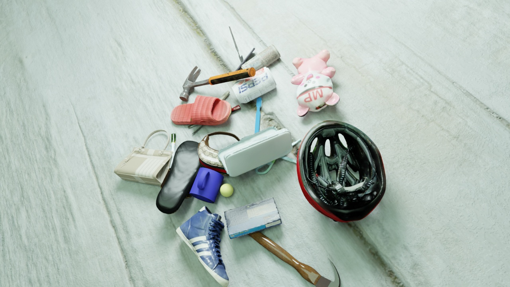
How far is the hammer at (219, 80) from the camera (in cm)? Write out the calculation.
Edges: (179, 97), (254, 68)
Real size across the view: about 27.4 cm
Size in pixels = sqrt((254 - 179)^2 + (97 - 68)^2) = 80 px
Focal length: about 370 px
Distance from the camera = focal length * real size / size in pixels = 370 * 27.4 / 80 = 126.7 cm
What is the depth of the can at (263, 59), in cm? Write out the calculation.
Edges: (242, 68), (274, 46)
Real size across the view: about 13.7 cm
Size in pixels = sqrt((274 - 242)^2 + (68 - 46)^2) = 39 px
Distance from the camera = focal length * real size / size in pixels = 370 * 13.7 / 39 = 130.0 cm
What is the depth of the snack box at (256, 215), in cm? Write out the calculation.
Edges: (226, 226), (278, 211)
Real size across the view: about 15.2 cm
Size in pixels = sqrt((278 - 226)^2 + (226 - 211)^2) = 54 px
Distance from the camera = focal length * real size / size in pixels = 370 * 15.2 / 54 = 104.1 cm
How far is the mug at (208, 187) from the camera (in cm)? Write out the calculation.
Edges: (213, 170), (200, 200)
Real size across the view: about 9.6 cm
Size in pixels = sqrt((213 - 200)^2 + (200 - 170)^2) = 33 px
Distance from the camera = focal length * real size / size in pixels = 370 * 9.6 / 33 = 107.6 cm
